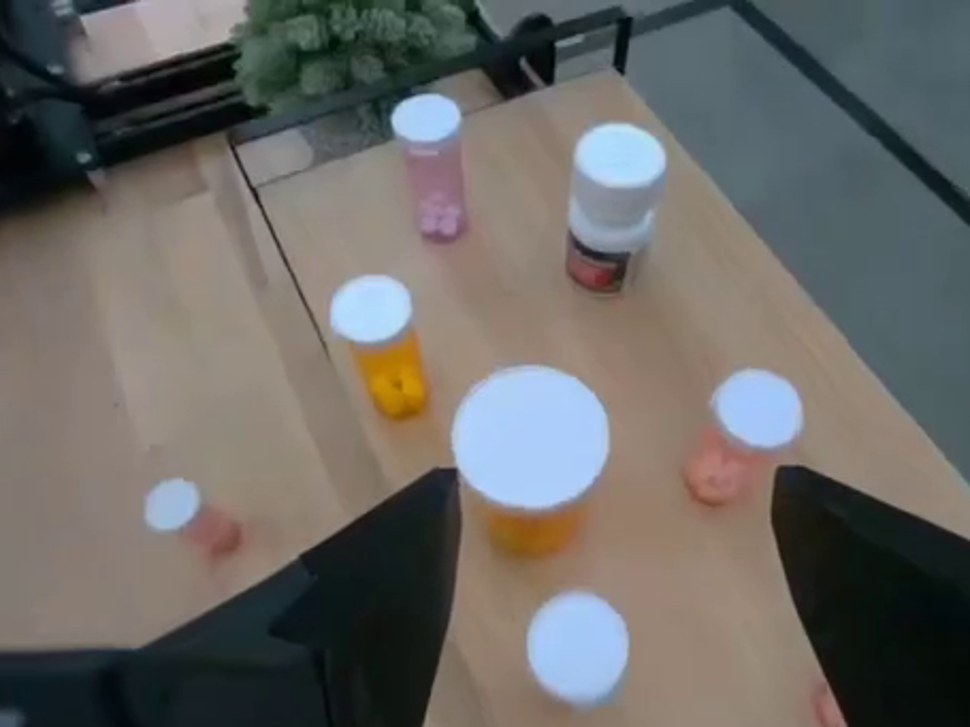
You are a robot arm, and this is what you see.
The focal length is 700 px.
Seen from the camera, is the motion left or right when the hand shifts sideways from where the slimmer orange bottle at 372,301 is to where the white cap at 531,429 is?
Right.

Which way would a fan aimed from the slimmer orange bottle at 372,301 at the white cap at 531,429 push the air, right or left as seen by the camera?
Right.

